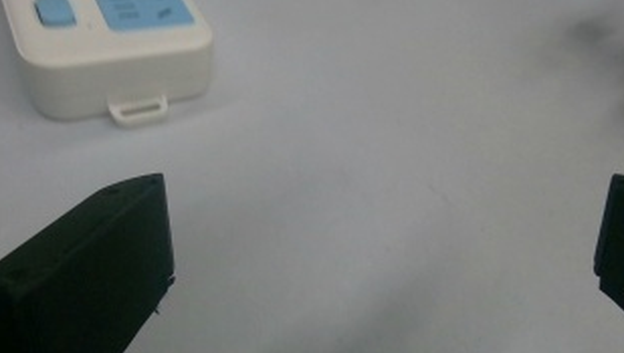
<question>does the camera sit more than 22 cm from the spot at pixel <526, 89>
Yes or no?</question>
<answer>yes</answer>
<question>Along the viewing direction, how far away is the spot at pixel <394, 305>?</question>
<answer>16.0 cm</answer>
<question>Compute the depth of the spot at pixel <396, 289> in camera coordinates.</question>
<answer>16.4 cm</answer>
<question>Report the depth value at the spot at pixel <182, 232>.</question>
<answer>16.1 cm</answer>
